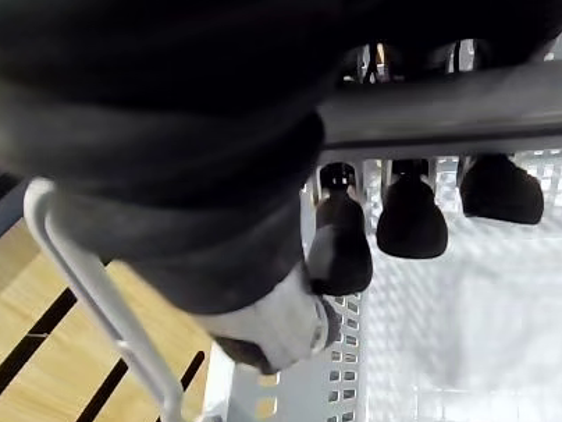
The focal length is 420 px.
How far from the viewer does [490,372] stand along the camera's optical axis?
0.299 meters

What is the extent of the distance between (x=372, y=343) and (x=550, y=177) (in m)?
0.195

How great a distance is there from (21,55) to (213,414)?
17.5 cm

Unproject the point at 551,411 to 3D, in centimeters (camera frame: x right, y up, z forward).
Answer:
(19.5, -14.5, 27.5)

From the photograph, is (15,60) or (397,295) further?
(397,295)

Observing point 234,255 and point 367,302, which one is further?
point 367,302

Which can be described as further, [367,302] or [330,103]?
[367,302]

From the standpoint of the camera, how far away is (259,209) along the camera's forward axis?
6.3 centimetres

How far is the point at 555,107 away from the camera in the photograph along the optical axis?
70 mm

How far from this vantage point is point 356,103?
0.082 meters

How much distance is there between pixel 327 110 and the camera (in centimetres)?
8.3

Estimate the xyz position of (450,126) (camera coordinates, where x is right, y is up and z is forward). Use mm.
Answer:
(32, 16, 77)

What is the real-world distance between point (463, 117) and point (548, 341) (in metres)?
0.296

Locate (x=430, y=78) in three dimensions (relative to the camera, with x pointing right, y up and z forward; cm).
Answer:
(2.9, 2.5, 7.9)

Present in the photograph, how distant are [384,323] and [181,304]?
0.954ft

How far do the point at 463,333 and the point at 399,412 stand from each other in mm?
81

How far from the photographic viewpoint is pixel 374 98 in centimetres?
8.1

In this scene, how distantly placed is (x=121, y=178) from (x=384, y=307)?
1.041 feet

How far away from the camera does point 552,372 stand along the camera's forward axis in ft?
0.927

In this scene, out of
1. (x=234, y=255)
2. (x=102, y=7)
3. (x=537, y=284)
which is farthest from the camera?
(x=537, y=284)

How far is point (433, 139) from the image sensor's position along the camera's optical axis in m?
0.080

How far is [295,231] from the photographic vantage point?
0.074 meters

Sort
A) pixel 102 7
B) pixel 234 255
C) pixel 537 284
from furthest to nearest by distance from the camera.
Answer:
pixel 537 284 > pixel 234 255 > pixel 102 7
